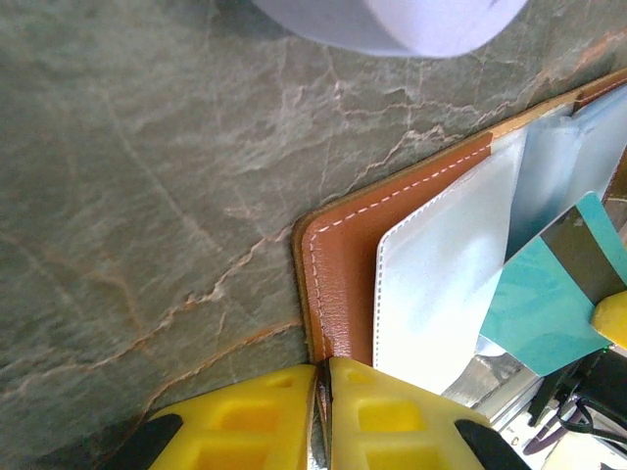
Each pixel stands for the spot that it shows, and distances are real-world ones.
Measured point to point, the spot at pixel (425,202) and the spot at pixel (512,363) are 19.9 centimeters apart.
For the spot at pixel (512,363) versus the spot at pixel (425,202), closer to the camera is the spot at pixel (425,202).
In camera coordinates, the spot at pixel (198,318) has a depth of 6.5 centimeters.
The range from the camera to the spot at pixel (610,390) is 37.1 centimeters.
